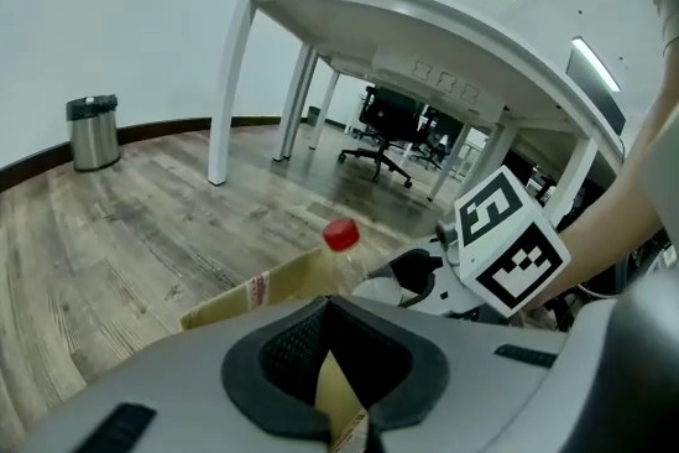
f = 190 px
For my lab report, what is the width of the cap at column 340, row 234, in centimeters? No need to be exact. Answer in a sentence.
A gripper closing on the cap at column 340, row 234 needs an opening of about 3 cm.
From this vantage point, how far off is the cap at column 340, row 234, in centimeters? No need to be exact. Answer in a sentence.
The camera is separated from the cap at column 340, row 234 by 16 cm.
